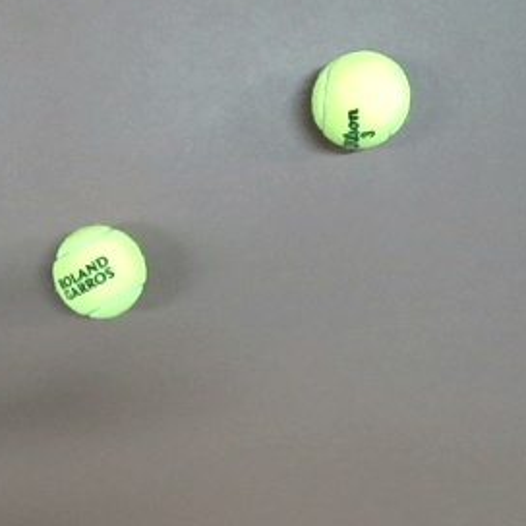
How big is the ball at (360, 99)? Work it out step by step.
Physical size: about 6.6 cm
Edges: (312, 99), (409, 99)
Size in pixels = 409 - 312 = 97 px
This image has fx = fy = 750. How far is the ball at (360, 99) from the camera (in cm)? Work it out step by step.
Depth = focal length * physical size / size in pixels = 750 * 6.6 / 97 = 51.0 cm
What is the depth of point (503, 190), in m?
0.579
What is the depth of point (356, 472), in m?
0.628
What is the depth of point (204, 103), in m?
0.565
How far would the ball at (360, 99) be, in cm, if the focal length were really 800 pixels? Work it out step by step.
Depth = focal length * physical size / size in pixels = 800 * 6.6 / 97 = 54.4 cm
